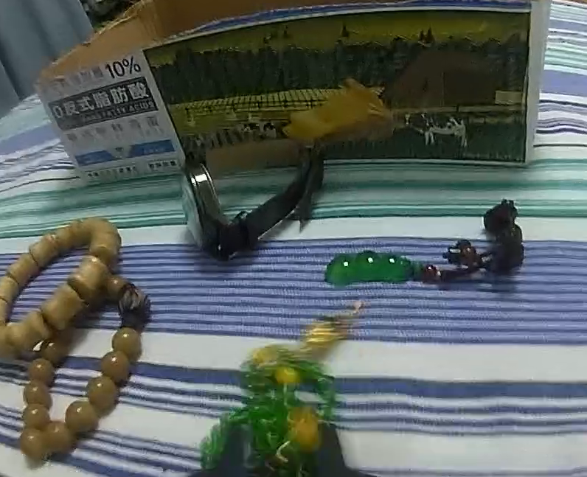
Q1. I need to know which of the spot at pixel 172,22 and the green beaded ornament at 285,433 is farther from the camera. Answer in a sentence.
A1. From the camera's viewpoint, the farther of the spot at pixel 172,22 and the green beaded ornament at 285,433 is the spot at pixel 172,22.

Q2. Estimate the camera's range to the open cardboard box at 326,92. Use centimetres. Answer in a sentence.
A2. Looking through the camera, the open cardboard box at 326,92 is about 20.7 cm away.

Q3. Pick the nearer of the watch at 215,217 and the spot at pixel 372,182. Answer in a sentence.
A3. Depth-wise, of the watch at 215,217 and the spot at pixel 372,182, the nearer is the watch at 215,217.

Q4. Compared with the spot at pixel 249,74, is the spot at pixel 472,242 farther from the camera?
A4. no

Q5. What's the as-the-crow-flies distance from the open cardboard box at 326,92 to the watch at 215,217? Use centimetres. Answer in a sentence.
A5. Taking depth into account, the open cardboard box at 326,92 and the watch at 215,217 are 8.2 cm apart.

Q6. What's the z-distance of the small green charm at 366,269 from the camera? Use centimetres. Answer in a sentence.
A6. Measured from the camera, the small green charm at 366,269 is 16.8 cm away.

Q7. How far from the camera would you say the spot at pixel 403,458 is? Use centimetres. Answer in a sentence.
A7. Looking through the camera, the spot at pixel 403,458 is about 11.3 cm away.

